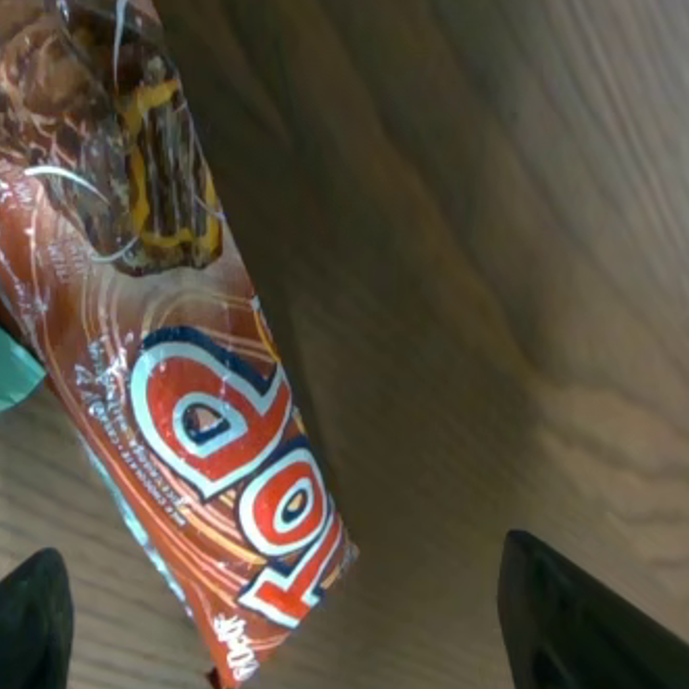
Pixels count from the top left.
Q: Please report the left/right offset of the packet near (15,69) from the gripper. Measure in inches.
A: left by 1.3in
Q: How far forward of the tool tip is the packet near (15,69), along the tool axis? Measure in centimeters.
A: 2.4cm
